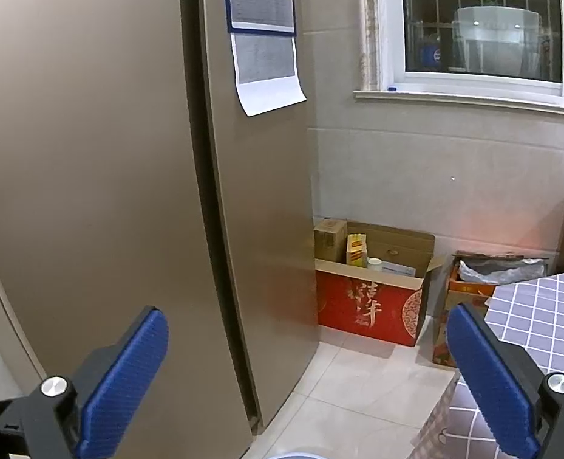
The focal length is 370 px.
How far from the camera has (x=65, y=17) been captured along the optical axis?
0.386m

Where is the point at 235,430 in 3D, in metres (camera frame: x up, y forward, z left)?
(-0.568, 0.949, 0.140)

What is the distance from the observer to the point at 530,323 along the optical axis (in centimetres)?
45.0

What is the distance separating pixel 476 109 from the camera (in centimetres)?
112.7

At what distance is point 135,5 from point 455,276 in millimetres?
1226

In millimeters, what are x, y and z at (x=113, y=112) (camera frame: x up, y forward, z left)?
(170, 501, 254)

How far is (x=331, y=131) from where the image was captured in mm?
1456

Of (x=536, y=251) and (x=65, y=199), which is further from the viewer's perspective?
(x=536, y=251)

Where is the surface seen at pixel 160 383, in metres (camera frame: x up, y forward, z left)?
(-0.307, 0.675, 0.244)

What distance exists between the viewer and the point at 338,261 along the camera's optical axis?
1.444 m

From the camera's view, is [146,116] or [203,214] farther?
[203,214]

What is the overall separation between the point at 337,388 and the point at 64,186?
1.126 metres

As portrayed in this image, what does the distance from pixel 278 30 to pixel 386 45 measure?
602 millimetres

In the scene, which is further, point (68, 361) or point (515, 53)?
point (515, 53)

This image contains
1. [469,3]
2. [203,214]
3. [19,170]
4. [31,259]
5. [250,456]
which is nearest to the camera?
[19,170]

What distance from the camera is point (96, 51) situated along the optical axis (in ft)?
1.465

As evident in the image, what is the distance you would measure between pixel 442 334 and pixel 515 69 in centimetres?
103.1

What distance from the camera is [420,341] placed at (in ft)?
4.630

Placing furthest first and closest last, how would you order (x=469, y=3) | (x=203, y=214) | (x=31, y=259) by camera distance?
(x=469, y=3)
(x=203, y=214)
(x=31, y=259)

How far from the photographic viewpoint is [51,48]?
38.4 centimetres

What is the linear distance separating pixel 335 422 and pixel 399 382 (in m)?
0.290

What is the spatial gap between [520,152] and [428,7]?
2.193 feet

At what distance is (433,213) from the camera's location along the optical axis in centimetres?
136.6
